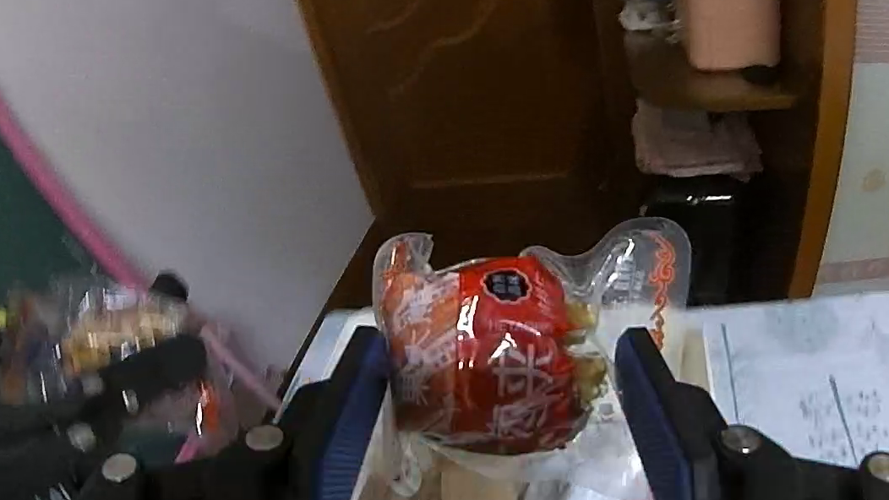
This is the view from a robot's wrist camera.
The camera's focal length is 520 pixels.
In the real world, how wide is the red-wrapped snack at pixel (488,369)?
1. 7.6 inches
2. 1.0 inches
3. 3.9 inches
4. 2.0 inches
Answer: 4
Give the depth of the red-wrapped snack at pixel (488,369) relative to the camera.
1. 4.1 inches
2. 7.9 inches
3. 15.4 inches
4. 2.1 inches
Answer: 1
